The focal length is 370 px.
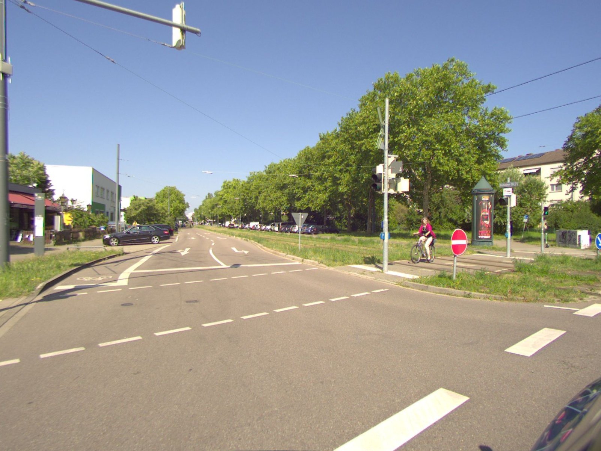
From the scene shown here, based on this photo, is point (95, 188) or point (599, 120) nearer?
point (599, 120)

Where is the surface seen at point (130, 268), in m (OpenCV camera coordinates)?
(-5.70, 1.38, 12.18)

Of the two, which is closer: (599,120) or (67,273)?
(67,273)

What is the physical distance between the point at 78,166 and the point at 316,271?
53.5 m

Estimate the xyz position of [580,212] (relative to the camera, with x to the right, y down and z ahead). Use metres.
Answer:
(41.66, -1.86, 58.46)

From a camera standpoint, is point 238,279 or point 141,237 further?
point 141,237

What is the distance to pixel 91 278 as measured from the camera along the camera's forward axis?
9.76 m

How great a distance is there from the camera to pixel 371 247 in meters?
22.1

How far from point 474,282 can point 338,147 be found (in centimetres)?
3670

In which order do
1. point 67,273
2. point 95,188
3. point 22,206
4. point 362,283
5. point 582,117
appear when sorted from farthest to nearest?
point 95,188 > point 582,117 > point 22,206 > point 67,273 > point 362,283

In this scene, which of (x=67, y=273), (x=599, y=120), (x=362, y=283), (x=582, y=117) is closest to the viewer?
(x=362, y=283)

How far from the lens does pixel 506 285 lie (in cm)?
827

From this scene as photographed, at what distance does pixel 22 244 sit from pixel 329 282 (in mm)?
22847

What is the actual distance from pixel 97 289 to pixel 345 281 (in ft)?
19.2

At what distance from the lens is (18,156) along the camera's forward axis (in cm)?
3064

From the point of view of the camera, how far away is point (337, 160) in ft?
147

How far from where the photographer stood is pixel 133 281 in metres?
9.30

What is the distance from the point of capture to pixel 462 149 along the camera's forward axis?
33079mm

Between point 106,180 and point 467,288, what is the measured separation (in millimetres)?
68749

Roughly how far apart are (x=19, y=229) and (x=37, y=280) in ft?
78.1

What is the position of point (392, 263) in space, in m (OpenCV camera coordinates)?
(3.43, 1.36, 14.26)

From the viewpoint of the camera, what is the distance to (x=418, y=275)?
33.5 feet

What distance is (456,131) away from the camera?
3108cm
